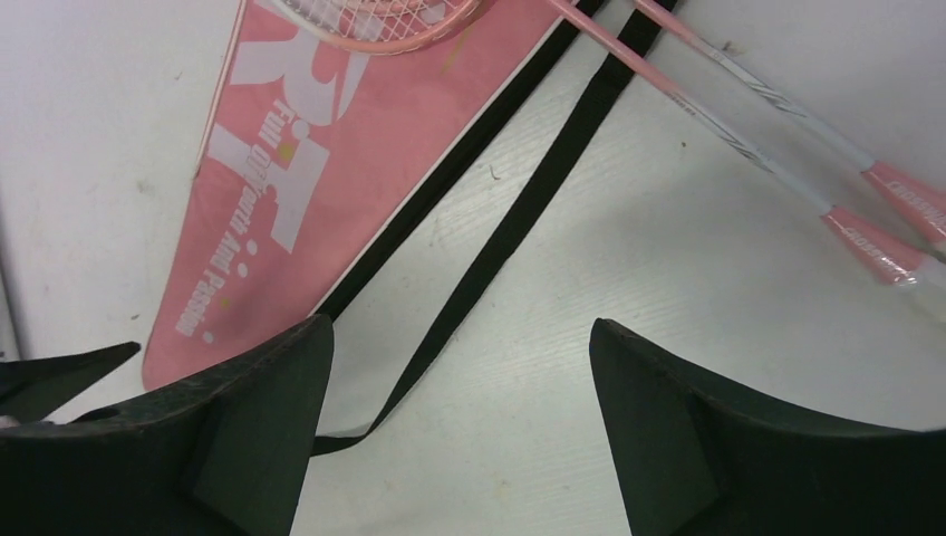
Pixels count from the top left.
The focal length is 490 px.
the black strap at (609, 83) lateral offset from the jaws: 8.3 cm to the right
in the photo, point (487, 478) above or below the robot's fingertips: below
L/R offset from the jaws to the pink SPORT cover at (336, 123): 8.9 cm to the left
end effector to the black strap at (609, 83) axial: 17.3 cm
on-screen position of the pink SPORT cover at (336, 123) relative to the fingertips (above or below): above
